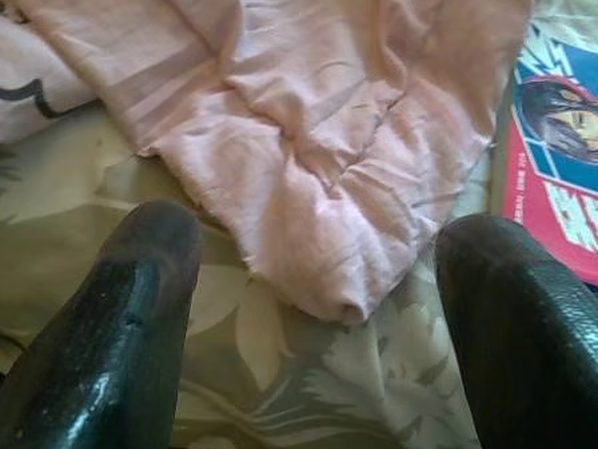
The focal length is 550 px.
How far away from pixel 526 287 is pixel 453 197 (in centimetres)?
17.1

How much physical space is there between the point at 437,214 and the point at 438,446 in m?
0.13

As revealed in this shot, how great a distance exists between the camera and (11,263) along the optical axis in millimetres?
238

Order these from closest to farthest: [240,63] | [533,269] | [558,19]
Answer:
[533,269]
[240,63]
[558,19]

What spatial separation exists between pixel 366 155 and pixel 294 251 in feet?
0.18

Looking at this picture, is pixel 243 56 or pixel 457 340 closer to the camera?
pixel 457 340

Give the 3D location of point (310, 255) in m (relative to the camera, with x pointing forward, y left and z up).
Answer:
(0.211, -0.004, -0.012)

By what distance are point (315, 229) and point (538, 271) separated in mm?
142

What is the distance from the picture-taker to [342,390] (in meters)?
0.26

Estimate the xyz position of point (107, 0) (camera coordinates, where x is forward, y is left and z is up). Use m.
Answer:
(0.226, 0.082, 0.096)

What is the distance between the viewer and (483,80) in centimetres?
25.1

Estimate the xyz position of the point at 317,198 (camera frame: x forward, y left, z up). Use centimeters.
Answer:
(22.0, -0.7, 1.0)

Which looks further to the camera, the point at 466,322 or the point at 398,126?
the point at 398,126

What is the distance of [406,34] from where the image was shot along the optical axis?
0.845ft

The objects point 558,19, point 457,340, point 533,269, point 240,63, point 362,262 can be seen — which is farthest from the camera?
point 558,19

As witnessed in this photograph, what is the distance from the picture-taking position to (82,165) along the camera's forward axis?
235mm

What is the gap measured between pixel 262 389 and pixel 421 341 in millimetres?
79

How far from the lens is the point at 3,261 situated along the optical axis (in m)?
0.24

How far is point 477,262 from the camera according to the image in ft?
0.28

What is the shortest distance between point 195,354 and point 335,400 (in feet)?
0.24

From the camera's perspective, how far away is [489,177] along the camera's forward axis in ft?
0.84

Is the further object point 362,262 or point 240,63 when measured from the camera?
point 240,63

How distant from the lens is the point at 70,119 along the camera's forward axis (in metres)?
0.23
